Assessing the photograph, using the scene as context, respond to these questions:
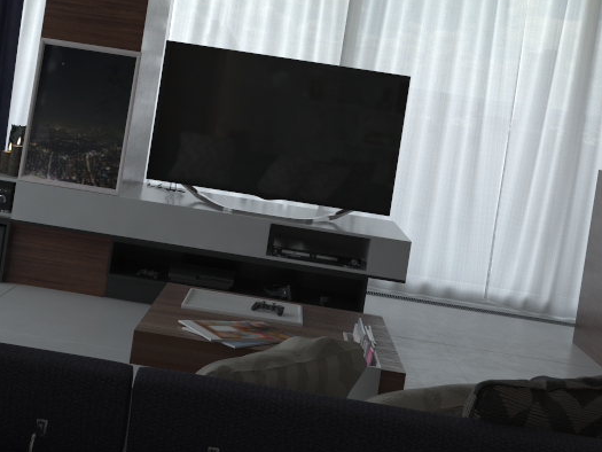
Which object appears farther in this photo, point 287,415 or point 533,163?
point 533,163

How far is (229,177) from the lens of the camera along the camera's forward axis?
505cm

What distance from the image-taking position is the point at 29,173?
4.85m

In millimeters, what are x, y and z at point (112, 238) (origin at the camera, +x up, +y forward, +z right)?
(-57, 4877, -905)

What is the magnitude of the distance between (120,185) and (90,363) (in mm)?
3296

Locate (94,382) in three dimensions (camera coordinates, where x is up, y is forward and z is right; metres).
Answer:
(-0.24, 1.61, -0.32)

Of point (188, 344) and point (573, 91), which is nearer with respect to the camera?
point (188, 344)

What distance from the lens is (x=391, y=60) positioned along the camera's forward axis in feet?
20.8

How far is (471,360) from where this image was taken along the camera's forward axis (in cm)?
491

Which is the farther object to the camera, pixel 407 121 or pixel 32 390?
pixel 407 121

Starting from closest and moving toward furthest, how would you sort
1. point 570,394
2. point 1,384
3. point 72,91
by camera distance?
1. point 1,384
2. point 570,394
3. point 72,91

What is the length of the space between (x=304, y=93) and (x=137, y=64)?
84cm

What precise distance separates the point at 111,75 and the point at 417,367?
197cm

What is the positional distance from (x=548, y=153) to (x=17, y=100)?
3367mm

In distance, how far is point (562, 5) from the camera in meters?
6.21

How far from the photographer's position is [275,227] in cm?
534

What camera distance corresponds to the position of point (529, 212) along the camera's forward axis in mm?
6446

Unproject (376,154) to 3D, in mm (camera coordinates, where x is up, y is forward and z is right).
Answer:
(357, 5043, 375)

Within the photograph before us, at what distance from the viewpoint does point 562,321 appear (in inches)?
251

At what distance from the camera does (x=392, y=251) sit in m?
4.89

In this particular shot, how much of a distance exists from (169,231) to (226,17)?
1992 mm

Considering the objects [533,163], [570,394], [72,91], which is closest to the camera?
[570,394]

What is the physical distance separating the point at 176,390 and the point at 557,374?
361 centimetres
